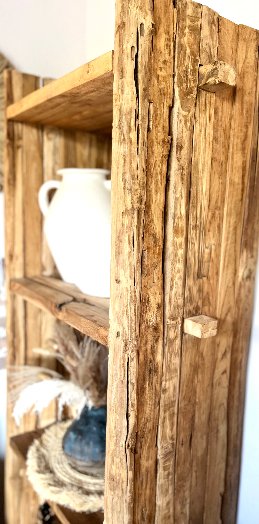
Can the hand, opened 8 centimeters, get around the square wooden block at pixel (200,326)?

yes

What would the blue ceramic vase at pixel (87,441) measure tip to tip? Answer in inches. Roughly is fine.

It comes to about 7 inches.

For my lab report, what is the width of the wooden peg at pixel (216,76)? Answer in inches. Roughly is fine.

2 inches, roughly.

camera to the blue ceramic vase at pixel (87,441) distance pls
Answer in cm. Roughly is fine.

Approximately 128 centimeters.

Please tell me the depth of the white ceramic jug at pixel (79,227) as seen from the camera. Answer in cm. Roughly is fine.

The white ceramic jug at pixel (79,227) sits about 117 centimeters away.

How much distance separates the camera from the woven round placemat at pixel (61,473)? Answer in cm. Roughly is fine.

Estimated at 128 centimeters.

